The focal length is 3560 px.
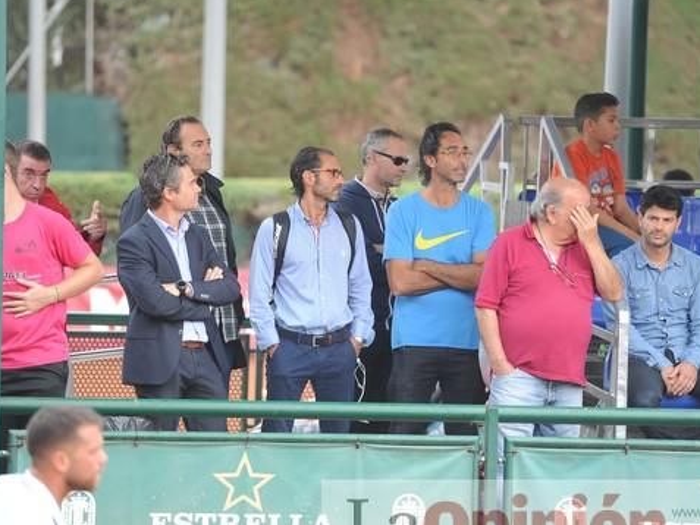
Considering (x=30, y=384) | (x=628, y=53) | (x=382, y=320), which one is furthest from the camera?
(x=628, y=53)

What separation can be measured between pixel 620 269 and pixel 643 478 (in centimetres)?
413

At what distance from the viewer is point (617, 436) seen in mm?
18624

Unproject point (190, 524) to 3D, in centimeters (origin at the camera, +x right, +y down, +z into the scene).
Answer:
(-70, 115, 1569)

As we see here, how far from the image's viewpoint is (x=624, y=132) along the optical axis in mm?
31423

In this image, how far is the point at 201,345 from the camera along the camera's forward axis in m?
17.8

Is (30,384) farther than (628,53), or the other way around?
(628,53)

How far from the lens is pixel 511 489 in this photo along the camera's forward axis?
1575cm

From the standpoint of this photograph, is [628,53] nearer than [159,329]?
No

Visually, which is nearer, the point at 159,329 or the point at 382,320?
the point at 159,329

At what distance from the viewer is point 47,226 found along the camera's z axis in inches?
656

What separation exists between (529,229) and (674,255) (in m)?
1.92

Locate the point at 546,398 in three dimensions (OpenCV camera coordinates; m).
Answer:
(0.99, 0.68, 17.89)

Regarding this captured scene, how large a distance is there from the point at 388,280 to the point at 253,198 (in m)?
56.0

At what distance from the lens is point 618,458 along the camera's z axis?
52.0 feet

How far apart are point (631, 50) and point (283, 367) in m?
13.6

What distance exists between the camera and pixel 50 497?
11.3 m

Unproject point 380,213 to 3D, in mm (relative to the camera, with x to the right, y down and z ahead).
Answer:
(184, -293, 21234)

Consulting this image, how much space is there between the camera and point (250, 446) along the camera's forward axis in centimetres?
1567

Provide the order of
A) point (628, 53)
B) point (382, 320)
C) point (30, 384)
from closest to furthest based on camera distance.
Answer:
point (30, 384), point (382, 320), point (628, 53)

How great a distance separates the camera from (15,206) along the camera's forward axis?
54.5 feet

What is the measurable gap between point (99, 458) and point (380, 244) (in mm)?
9637

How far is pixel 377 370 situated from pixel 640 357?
6.86 ft
